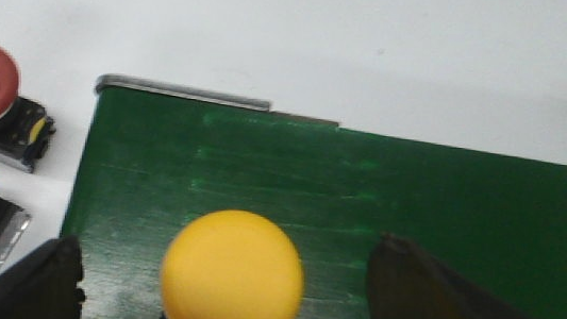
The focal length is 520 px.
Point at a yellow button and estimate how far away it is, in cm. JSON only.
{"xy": [232, 282], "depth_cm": 14.0}
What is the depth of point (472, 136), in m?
0.32
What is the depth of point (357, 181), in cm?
22.9
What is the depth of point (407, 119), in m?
0.32
